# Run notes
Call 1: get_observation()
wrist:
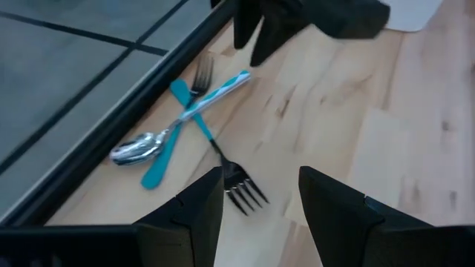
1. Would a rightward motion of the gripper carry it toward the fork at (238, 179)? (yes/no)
no
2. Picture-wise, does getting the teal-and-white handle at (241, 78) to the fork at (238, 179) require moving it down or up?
down
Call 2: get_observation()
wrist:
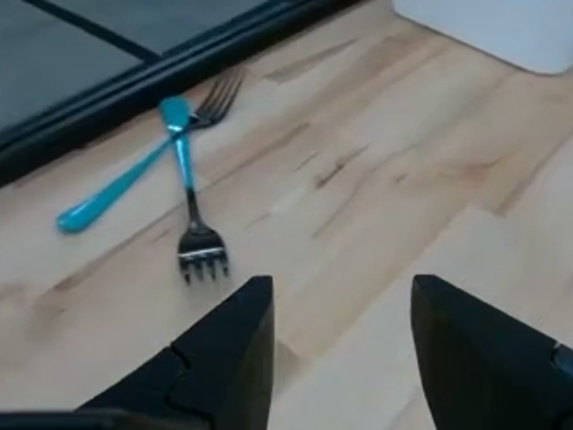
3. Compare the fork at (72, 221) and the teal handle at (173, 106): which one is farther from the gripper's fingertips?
teal handle
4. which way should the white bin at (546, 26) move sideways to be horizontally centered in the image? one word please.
left
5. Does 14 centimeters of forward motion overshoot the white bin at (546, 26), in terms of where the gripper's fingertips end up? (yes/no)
no
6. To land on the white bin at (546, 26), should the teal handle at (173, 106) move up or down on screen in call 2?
up
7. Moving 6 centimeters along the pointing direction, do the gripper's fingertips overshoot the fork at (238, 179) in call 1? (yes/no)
no
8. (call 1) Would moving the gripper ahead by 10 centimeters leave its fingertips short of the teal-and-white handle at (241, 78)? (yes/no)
yes
